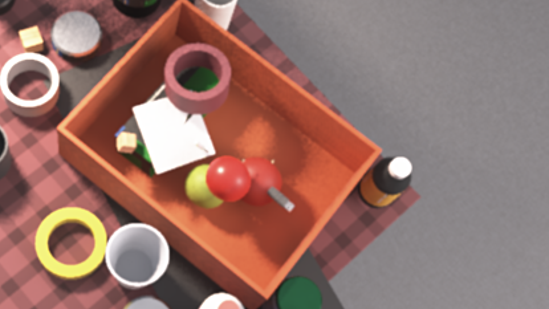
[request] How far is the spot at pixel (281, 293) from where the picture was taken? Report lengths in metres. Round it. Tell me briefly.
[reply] Looks like 1.3 metres.
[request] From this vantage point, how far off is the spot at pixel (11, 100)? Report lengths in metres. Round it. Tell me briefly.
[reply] I'd estimate 1.4 metres.
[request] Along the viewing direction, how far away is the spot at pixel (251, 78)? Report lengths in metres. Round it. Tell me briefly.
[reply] It's about 1.5 metres away.
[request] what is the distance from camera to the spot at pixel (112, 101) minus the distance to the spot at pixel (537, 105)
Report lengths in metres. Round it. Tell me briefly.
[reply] I'd say -1.1 metres.
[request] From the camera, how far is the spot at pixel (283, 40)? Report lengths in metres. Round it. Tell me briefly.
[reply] Approximately 2.5 metres.
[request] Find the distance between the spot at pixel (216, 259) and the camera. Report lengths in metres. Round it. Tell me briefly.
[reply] I'd estimate 1.3 metres.
